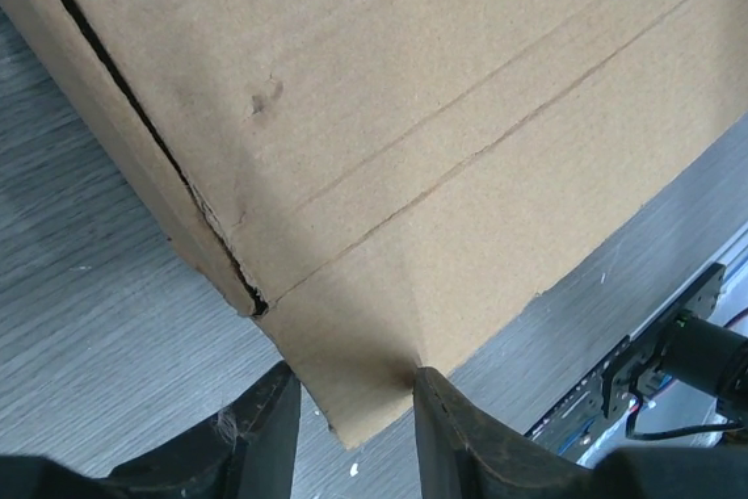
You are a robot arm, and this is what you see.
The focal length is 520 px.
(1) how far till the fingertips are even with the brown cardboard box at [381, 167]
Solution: 0.02m
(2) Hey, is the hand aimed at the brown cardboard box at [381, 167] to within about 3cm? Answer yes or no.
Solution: no
